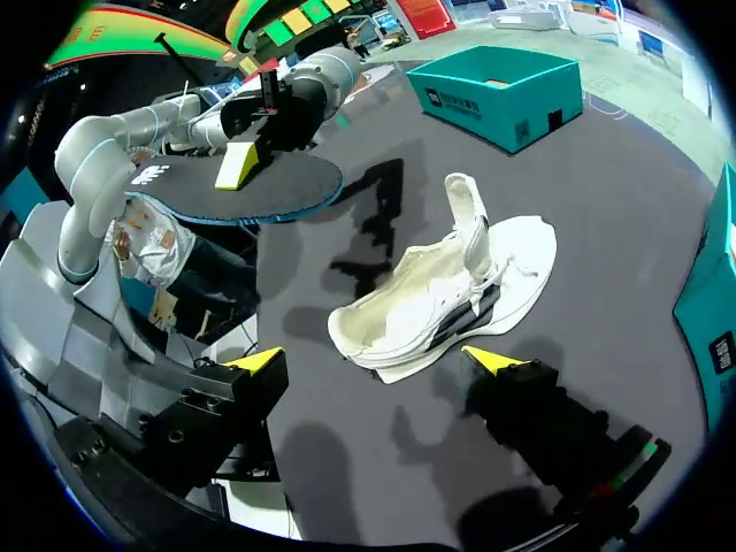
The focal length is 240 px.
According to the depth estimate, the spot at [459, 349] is 268 mm from the camera.
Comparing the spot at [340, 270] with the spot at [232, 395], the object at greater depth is the spot at [340, 270].
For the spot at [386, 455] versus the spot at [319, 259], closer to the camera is the spot at [386, 455].
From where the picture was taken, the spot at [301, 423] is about 299 mm away.
